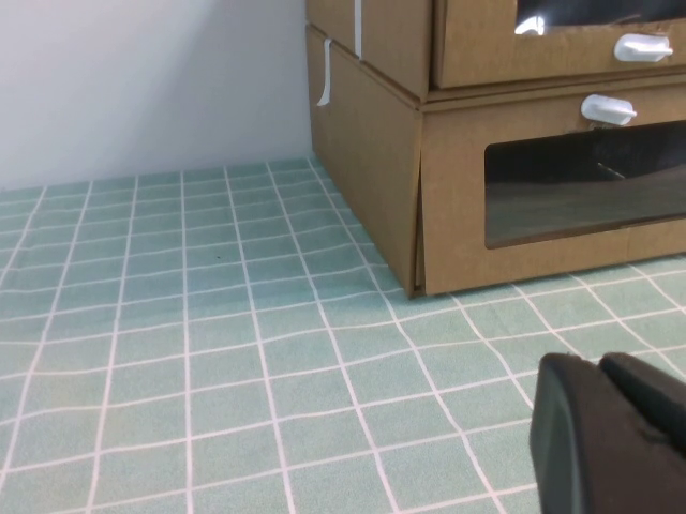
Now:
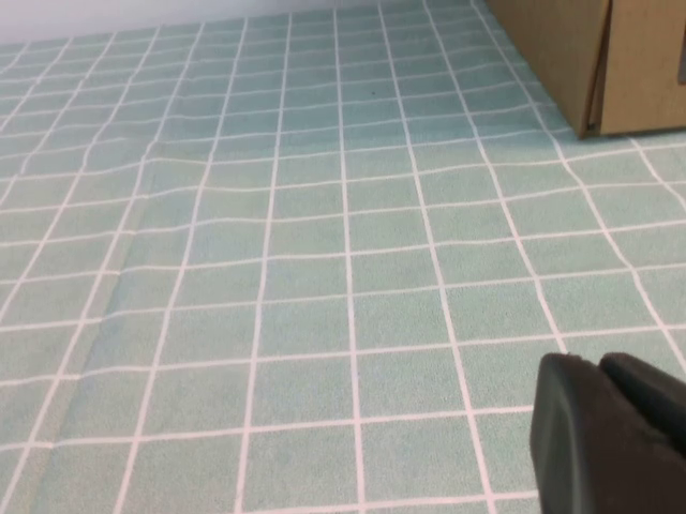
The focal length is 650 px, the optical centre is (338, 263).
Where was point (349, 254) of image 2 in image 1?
[190, 439]
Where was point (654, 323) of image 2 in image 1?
[484, 490]
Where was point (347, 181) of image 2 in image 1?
[190, 354]
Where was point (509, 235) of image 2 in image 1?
[350, 403]
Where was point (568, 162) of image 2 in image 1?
[400, 322]
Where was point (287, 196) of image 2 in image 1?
[126, 376]
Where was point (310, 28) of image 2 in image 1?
[156, 191]
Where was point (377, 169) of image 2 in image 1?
[221, 339]
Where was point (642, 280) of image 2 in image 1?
[471, 443]
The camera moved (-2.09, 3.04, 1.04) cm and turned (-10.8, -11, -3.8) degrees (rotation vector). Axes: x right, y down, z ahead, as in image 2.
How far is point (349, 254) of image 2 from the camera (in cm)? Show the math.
Same point in image 1: (190, 439)
Lens distortion: small
Without the rotation = (190, 439) rotated by (10.8, 11, 3.8) degrees = (313, 304)
Shift in y = 304 - 254 = 50 px
Pixels from centre = 304 - 263 = 41 px
Depth = (focal length · move down - pixels from centre · move ahead) / shift = (650 · 3.04 - 41 · 1.04) / 50 = (1976 - 42.64) / 50 = 1933.36 / 50 = 38.7 cm
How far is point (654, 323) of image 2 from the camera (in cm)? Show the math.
Same point in image 1: (484, 490)
Lens distortion: small
Without the rotation = (484, 490) rotated by (10.8, 11, 3.8) degrees = (600, 382)
Shift in y = 382 - 323 = 59 px
Pixels from centre = 382 - 263 = 119 px
Depth = (focal length · move down - pixels from centre · move ahead) / shift = (650 · 3.04 - 119 · 1.04) / 59 = (1976 - 123.76) / 59 = 1852.24 / 59 = 31.4 cm
